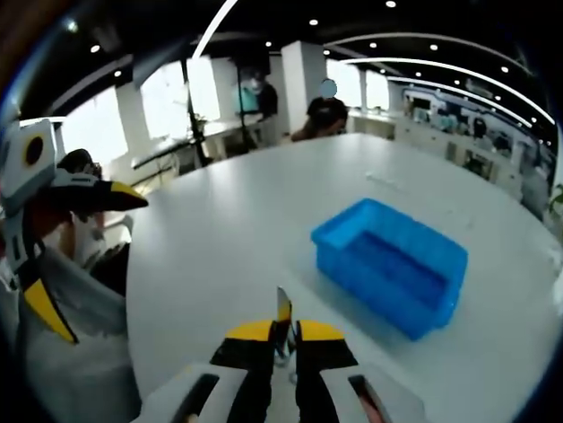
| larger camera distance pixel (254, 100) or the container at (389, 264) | pixel (254, 100) |
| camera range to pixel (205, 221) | 344 mm |
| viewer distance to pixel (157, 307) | 185 mm |
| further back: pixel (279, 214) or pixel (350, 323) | pixel (279, 214) |
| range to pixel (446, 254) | 165 mm |
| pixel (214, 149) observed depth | 2779 mm |
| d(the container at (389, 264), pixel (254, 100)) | 1743 mm |
